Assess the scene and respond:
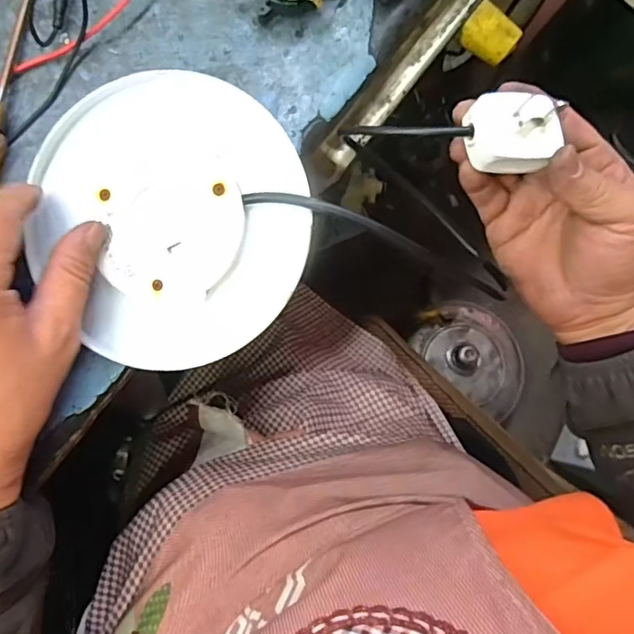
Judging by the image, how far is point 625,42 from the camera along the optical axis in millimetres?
1068

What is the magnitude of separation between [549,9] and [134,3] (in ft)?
3.46

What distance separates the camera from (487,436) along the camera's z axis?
2.205ft

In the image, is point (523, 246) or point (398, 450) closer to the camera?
point (523, 246)

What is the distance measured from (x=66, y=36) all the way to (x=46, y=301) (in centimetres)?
19.1

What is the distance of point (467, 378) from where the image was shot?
3.289 feet

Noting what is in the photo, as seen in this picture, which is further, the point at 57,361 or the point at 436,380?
the point at 436,380

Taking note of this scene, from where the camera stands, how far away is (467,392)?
3.275ft

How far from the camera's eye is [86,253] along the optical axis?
0.915ft

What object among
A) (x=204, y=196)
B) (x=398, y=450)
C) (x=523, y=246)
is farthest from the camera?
(x=398, y=450)

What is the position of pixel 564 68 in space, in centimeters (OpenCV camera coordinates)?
(49.9, -51.1, 114.9)

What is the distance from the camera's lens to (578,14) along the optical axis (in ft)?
3.47

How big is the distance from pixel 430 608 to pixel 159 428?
0.36 meters

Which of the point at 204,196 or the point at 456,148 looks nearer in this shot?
the point at 204,196

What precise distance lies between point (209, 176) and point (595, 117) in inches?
44.91

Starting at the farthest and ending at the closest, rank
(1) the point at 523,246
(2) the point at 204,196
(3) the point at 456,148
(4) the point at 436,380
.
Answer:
1. (4) the point at 436,380
2. (1) the point at 523,246
3. (3) the point at 456,148
4. (2) the point at 204,196

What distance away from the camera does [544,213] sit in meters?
0.37

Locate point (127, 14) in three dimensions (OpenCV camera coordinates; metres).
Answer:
(-0.124, -0.197, 0.337)

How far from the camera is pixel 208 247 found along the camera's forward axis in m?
0.30

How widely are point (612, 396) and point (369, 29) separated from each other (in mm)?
274

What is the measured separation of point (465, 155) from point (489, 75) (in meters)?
0.96

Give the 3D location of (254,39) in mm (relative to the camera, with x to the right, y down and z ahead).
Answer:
(-41, -181, 345)

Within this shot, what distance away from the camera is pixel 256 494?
14.24 inches
